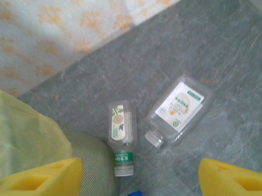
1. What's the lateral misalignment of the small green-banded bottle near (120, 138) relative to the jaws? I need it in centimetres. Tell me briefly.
Probably 4cm to the left.
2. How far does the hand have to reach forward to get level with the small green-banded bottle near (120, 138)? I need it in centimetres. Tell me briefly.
Roughly 22cm ahead of the tips.
